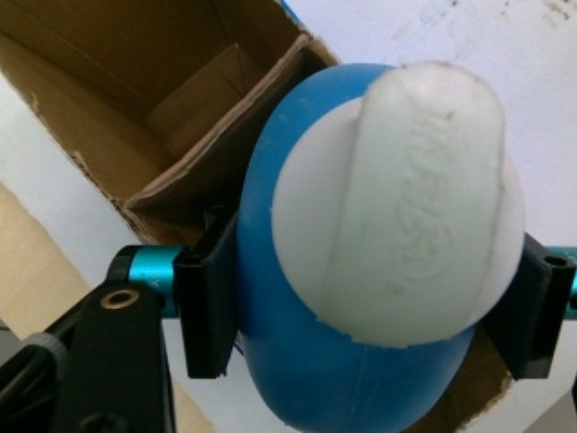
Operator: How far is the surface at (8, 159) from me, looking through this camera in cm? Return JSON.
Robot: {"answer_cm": 33.2}
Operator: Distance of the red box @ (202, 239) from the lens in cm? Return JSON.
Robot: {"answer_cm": null}
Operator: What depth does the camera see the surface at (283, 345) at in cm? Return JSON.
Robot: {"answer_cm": 8.4}
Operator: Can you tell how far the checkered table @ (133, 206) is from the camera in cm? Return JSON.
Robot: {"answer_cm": null}
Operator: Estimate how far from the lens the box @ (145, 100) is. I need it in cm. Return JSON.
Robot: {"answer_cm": 30.0}
